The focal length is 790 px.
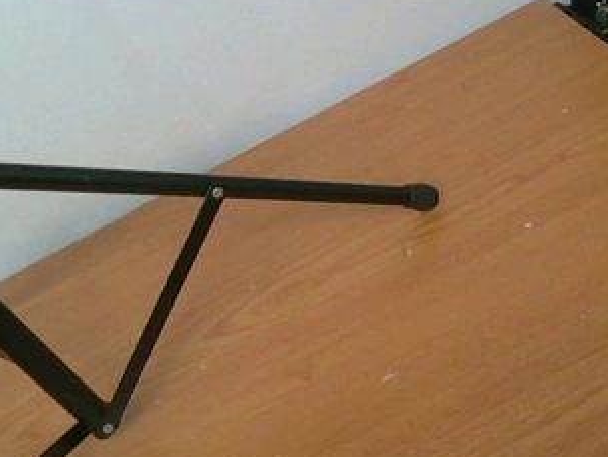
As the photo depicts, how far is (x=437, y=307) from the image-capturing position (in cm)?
46.4

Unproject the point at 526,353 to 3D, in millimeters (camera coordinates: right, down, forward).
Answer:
(120, 67, 414)

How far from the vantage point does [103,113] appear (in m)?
0.640

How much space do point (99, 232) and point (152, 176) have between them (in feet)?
0.904

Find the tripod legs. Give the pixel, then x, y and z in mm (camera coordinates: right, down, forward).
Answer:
(11, 335), at (-152, 56, 415)

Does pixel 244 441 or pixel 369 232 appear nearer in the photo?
pixel 244 441

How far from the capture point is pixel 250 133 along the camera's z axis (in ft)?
2.232

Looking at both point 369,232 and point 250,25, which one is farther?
point 250,25

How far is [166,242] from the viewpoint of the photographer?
2.065 ft

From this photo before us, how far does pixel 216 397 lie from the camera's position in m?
0.485

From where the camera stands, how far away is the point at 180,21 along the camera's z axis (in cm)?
61.3

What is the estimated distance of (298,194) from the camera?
18.81 inches

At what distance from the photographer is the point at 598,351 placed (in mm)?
396

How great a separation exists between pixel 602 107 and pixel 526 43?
0.382ft

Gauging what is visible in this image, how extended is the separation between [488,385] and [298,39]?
0.345 meters

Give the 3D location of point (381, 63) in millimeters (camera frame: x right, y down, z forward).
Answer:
(66, -137, 671)

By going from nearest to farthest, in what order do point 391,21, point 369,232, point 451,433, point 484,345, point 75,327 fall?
1. point 451,433
2. point 484,345
3. point 369,232
4. point 75,327
5. point 391,21

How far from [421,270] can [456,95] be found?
18.2 centimetres
